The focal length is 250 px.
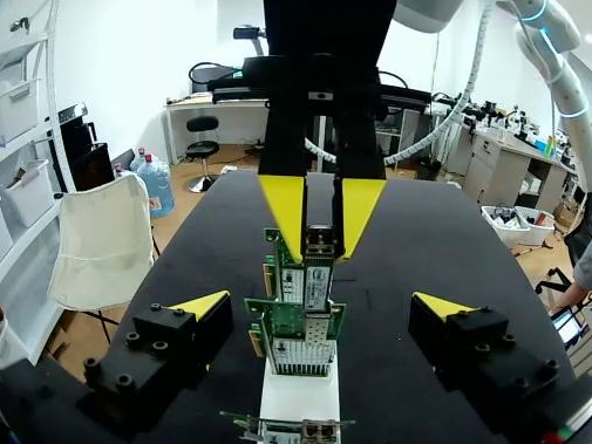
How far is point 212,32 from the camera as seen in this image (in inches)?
91.73

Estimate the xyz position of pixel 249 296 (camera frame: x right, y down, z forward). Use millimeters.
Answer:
(-67, 105, 330)

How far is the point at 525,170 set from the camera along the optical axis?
1.30m

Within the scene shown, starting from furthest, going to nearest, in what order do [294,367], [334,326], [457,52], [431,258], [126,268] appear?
[457,52]
[126,268]
[431,258]
[294,367]
[334,326]

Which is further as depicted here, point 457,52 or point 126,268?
point 457,52

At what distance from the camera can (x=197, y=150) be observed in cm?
200.2

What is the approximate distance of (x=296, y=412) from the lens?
0.19 m

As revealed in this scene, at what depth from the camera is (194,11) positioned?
6.864 ft

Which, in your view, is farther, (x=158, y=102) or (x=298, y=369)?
(x=158, y=102)

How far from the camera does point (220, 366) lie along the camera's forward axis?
0.24m

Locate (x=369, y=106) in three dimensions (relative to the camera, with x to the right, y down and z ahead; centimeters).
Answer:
(4.9, -7.8, 14.8)

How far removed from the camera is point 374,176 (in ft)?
0.45

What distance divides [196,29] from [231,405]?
360.8cm

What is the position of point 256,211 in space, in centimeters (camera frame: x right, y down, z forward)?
(-8.3, -2.1, 50.6)

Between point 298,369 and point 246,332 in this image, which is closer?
point 298,369

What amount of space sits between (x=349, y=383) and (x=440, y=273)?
9.41 inches

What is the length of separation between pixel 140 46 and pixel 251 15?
54.94 inches

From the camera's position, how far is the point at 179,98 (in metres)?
2.50

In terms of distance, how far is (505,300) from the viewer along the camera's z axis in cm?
28.2

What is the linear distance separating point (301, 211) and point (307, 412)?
0.670ft

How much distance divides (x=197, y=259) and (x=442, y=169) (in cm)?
252.9

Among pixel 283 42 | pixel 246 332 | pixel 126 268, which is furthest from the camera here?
pixel 126 268

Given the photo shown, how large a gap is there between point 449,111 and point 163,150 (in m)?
3.14
